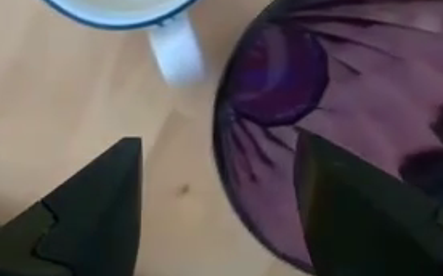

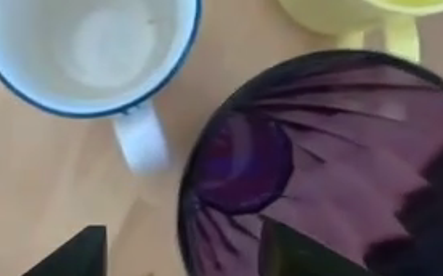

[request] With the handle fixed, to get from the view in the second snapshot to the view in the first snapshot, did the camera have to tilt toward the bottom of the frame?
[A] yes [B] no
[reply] A
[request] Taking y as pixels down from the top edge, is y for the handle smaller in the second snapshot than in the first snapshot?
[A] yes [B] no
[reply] B
